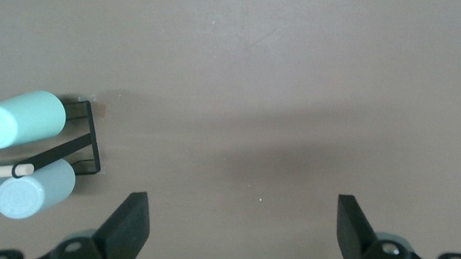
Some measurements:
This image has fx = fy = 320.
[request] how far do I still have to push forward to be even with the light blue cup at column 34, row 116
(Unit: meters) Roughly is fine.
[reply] 0.27 m
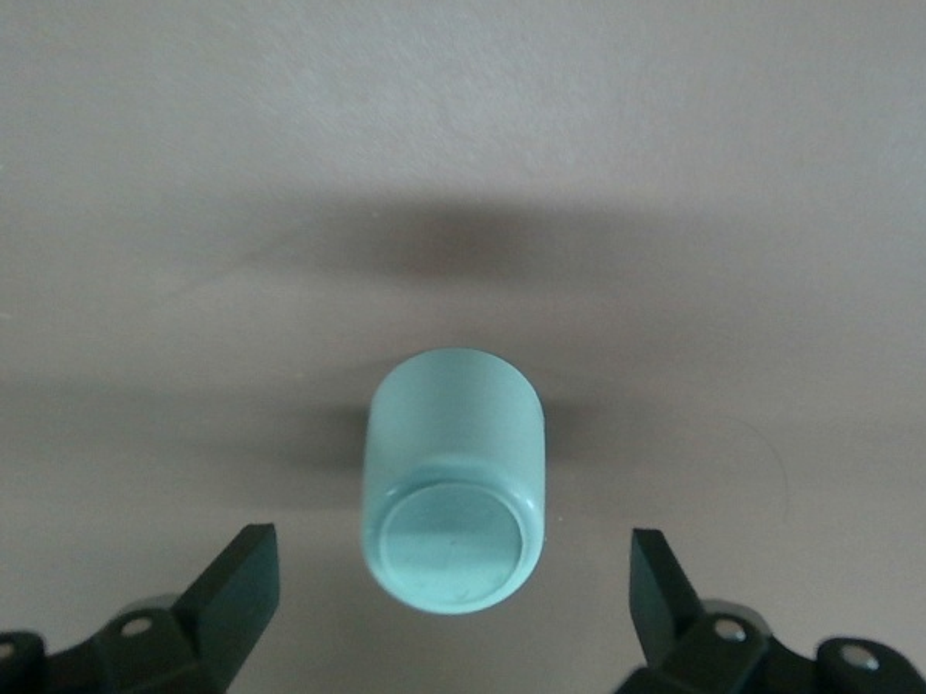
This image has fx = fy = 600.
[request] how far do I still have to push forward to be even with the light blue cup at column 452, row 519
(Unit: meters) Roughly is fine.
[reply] 0.01 m
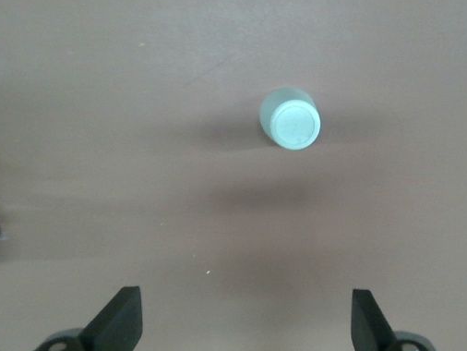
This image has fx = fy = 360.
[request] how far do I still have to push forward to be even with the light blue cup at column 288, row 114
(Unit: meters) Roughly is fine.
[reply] 0.24 m
